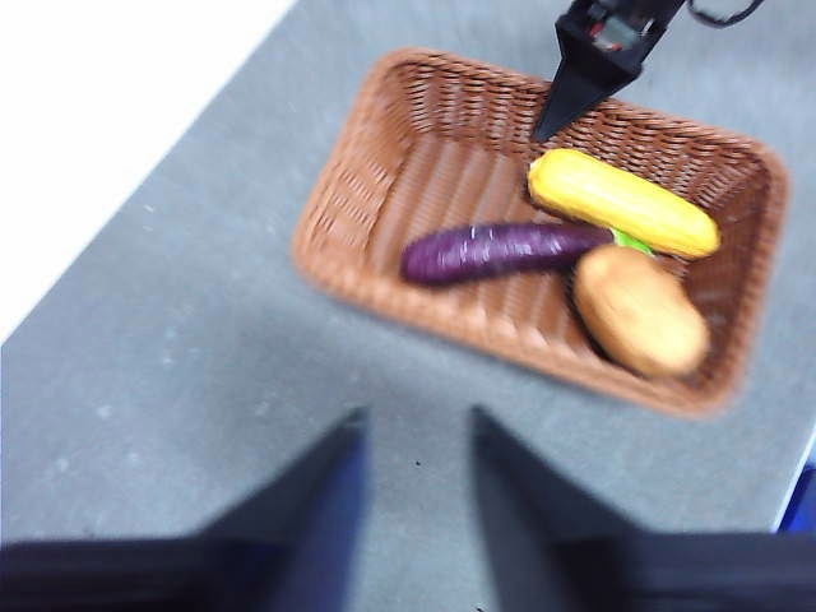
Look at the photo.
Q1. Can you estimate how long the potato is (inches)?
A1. 4.2 in

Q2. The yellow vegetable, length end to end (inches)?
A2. 6.1 in

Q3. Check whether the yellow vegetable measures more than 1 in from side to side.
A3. yes

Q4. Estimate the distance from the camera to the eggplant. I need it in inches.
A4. 17.2 in

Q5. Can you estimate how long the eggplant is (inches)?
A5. 6.5 in

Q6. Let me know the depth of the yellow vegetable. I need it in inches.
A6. 17.5 in

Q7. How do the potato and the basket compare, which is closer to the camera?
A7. the potato

